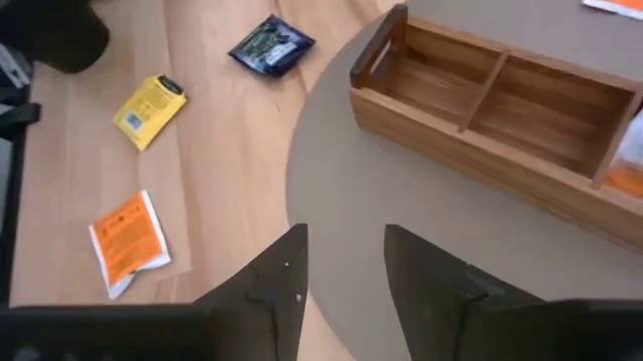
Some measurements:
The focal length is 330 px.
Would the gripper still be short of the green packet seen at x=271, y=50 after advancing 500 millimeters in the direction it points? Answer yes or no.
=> no
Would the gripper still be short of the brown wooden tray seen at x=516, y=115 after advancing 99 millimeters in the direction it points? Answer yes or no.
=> yes
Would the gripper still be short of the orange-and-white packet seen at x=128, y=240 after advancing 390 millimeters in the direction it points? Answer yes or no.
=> no
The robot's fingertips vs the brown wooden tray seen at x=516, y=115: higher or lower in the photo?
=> The robot's fingertips are lower in the photo.
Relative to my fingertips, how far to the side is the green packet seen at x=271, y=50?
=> 2.3 inches left, approximately.
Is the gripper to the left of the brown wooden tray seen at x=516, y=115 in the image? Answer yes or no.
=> yes
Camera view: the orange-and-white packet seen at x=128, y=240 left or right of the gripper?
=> Confirmed: left.
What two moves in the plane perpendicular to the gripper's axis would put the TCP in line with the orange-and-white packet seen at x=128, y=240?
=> It's 7.3 inches left and 3.8 inches down in the gripper's frame.
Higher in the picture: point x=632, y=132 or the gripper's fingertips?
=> In the picture, point x=632, y=132 appears higher than the gripper's fingertips.
